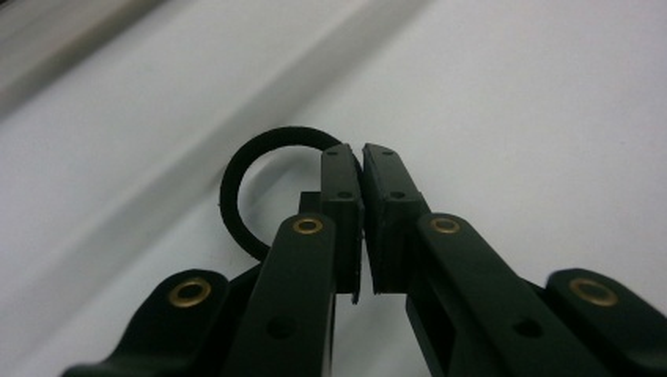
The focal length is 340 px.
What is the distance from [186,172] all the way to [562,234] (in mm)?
137

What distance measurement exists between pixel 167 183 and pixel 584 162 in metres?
0.156

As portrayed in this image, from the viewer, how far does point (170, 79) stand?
13.0cm

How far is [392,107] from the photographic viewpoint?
132 mm

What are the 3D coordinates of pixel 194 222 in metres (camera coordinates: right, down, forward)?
(-0.048, 0.012, 0.118)

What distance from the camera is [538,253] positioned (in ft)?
0.396

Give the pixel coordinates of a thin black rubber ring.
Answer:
(236, 184)

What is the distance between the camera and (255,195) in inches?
4.76

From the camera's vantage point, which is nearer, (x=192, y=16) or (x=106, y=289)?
(x=106, y=289)

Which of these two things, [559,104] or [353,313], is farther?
[559,104]

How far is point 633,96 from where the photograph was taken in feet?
0.452

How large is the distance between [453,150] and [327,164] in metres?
0.054

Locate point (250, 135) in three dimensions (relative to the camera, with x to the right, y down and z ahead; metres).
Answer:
(-0.031, -0.020, 0.126)

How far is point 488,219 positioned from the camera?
123 millimetres

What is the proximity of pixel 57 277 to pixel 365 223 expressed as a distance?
0.339 ft

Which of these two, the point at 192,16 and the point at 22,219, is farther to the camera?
the point at 192,16

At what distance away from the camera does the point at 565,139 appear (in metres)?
0.132

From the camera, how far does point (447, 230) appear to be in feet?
0.246
